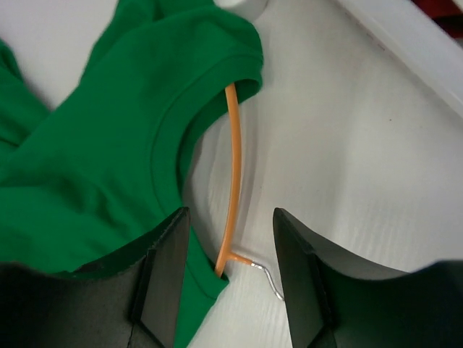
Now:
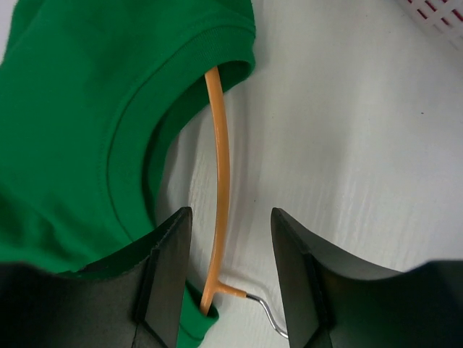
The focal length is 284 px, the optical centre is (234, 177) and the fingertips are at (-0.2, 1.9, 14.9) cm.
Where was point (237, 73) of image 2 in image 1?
[249, 89]
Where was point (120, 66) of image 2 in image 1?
[167, 81]
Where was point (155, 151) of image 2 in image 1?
[187, 142]
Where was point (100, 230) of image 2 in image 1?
[142, 203]
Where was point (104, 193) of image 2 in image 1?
[148, 171]
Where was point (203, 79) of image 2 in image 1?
[224, 92]
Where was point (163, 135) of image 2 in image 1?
[193, 133]
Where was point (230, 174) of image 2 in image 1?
[241, 169]
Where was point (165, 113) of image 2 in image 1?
[195, 116]
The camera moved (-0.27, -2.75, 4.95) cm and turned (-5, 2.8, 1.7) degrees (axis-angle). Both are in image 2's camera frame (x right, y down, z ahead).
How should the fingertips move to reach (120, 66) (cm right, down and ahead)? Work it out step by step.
Same point in image 1: (167, 81)
Lens distortion: small
Without the rotation = (167, 81) rotated by (5, -2.8, -1.7) degrees = (146, 53)
Disparity in x = 146 - 120 = 26 px
Pixels from centre = 146 - 234 = -88 px
Depth = (focal length × move right - pixels from centre × move ahead) / disparity = (284 × (-0.27) - (-88) × 4.95) / 26 = (-76.68 - (-435.6)) / 26 = 358.92 / 26 = 13.8 cm
Right of the camera = (x - centre x) × depth / focal length = (120 - 234) × 13.8 / 284 = -5.5 cm
Down from the camera = (y - centre y) × depth / focal length = (66 - 177) × 13.8 / 284 = -5.4 cm
From the fingertips = (right, down, depth) - fingertips = (-5.5, -5.4, 13.8) - (-0.2, 1.9, 14.9) = (-5.3, -7.3, -1.1) cm
If I closed now, would that point be between the fingertips? no
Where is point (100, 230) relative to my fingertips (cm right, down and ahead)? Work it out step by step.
Same point in image 1: (142, 203)
Lens distortion: small
Without the rotation = (142, 203) rotated by (5, -2.8, -1.7) degrees = (127, 181)
Disparity in y = 181 - 230 = -49 px
Pixels from centre = 181 - 177 = 4 px
Depth = (focal length × move down - pixels from centre × move ahead) / disparity = (284 × (-2.75) - 4 × 4.95) / (-49) = (-781 - 19.8) / (-49) = -800.8 / (-49) = 16.3 cm
Right of the camera = (x - centre x) × depth / focal length = (100 - 234) × 16.3 / 284 = -7.7 cm
Down from the camera = (y - centre y) × depth / focal length = (230 - 177) × 16.3 / 284 = 3.0 cm
From the fingertips = (right, down, depth) - fingertips = (-7.7, 3.0, 16.3) - (-0.2, 1.9, 14.9) = (-7.5, 1.1, 1.4) cm
If I closed now, would that point be between the fingertips? no
